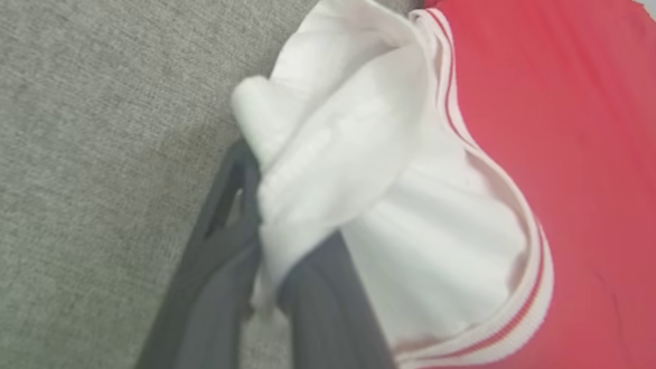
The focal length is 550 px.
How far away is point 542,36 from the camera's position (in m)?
0.313

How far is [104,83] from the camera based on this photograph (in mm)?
144

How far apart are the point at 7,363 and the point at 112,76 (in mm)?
75

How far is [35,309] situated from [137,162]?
4.3 centimetres

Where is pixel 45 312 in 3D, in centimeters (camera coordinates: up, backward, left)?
(-3.0, -12.7, 6.6)

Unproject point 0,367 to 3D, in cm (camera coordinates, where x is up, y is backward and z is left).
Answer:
(-4.0, -12.0, 7.2)

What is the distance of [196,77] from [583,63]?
0.880 feet

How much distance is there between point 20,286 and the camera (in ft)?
0.407

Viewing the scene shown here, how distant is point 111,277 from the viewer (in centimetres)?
13.7

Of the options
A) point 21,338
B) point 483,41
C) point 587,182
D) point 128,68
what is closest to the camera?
point 21,338

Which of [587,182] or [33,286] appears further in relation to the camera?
[587,182]

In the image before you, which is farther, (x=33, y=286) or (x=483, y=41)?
(x=483, y=41)

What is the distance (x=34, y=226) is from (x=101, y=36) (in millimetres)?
55

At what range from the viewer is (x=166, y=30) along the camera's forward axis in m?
0.158

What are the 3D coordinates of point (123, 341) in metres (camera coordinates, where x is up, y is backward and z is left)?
(-0.039, -0.136, 0.050)

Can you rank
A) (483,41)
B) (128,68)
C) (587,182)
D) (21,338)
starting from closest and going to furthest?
(21,338), (128,68), (483,41), (587,182)

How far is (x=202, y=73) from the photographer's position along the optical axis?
6.43 inches

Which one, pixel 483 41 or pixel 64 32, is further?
pixel 483 41

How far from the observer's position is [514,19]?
0.294 meters

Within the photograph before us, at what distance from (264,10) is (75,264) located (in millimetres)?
103

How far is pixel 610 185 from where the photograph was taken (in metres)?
0.311

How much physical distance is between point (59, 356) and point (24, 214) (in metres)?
0.034

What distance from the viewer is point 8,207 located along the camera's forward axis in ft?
0.410
